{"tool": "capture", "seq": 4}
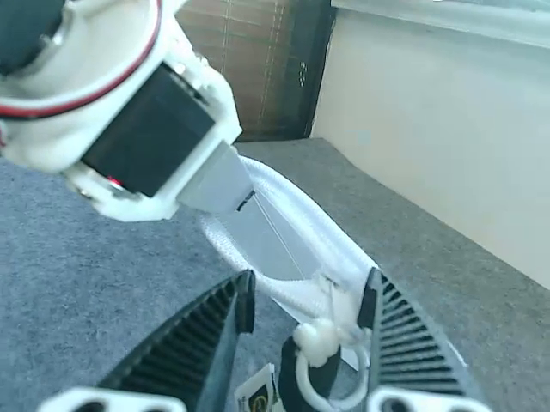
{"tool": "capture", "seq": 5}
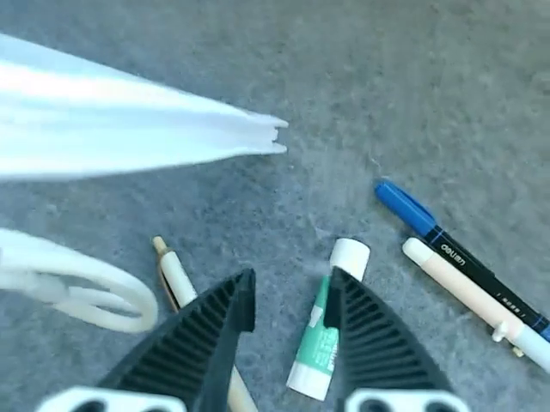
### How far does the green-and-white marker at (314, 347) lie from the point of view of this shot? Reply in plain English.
18.8 cm.

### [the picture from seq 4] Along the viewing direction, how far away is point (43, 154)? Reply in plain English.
Its depth is about 11.6 cm.

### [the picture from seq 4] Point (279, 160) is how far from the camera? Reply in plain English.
It's about 63.9 cm away.

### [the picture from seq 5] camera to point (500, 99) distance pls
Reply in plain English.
Close to 27.4 cm.

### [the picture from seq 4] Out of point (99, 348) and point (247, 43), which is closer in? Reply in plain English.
Point (99, 348) is the nearer one.

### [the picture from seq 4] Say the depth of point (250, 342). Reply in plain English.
30.5 cm, roughly.

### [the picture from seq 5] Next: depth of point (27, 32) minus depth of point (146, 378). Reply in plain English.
By about 22.0 cm.

